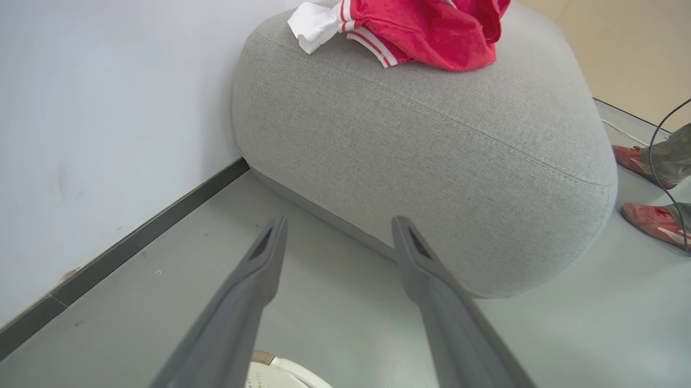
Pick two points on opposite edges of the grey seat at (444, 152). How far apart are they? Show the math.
Actual size ≈ 51.7 cm
Opposite edges: (246, 159), (609, 147)
Apparent size = √((609 - 246)² + (159 - 147)²) = 363 px
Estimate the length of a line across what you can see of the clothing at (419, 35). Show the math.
Actual size ≈ 23.7 cm
Opposite edges: (295, 35), (500, 35)
Apparent size = 500 - 295 = 205 px
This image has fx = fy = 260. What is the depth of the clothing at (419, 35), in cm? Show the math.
Distance = focal length · actual size / apparent size = 260 · 23.7 / 205 = 30.1 cm
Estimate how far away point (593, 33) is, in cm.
134.0
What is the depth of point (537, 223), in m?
0.289
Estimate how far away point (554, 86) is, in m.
0.342
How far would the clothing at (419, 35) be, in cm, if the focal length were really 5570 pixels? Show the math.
Distance = focal length · actual size / apparent size = 5570 · 23.7 / 205 = 643.9 cm
